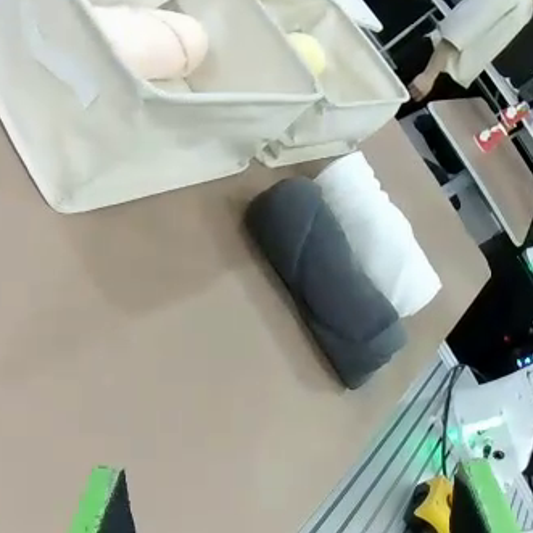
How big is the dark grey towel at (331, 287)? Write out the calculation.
Physical size: about 20.5 cm
Endpoints: (271, 189), (380, 365)
Size in the image = sqrt((380 - 271)^2 + (365 - 189)^2) = 207 px
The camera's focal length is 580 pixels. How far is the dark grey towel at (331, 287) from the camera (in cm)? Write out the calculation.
Distance from the camera = focal length * physical size / size in the image = 580 * 20.5 / 207 = 57.4 cm
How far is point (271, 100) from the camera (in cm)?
48.5
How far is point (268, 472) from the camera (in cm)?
47.2
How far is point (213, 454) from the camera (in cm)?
44.2
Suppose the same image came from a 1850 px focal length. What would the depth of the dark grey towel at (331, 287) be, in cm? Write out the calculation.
Distance from the camera = focal length * physical size / size in the image = 1850 * 20.5 / 207 = 183.2 cm
